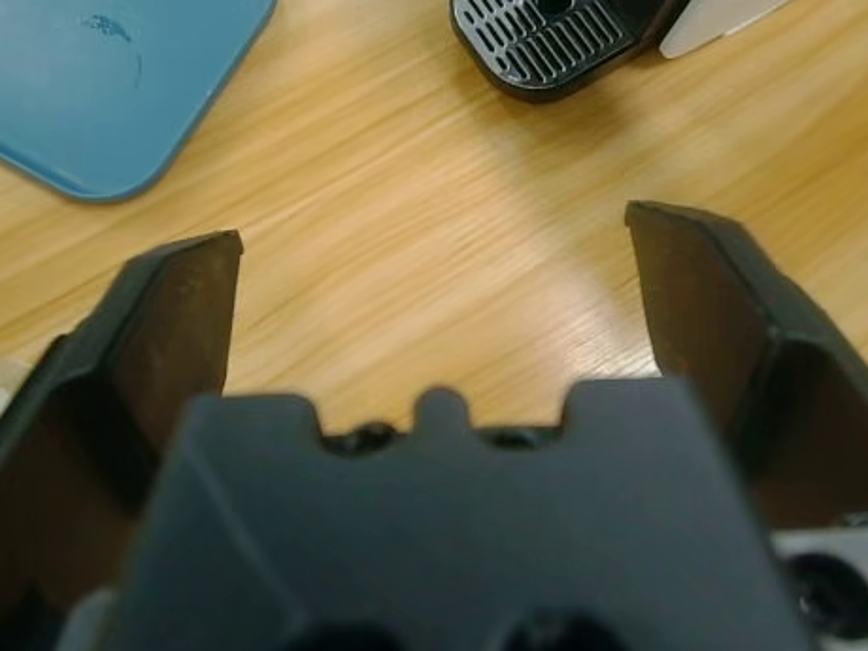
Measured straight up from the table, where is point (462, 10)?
2 cm
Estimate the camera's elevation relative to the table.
28 cm
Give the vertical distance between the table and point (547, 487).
23 cm
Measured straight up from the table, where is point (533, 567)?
23 cm
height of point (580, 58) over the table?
2 cm
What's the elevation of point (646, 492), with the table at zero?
23 cm
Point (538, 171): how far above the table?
0 cm
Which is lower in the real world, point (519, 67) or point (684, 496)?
point (519, 67)
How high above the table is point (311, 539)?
23 cm
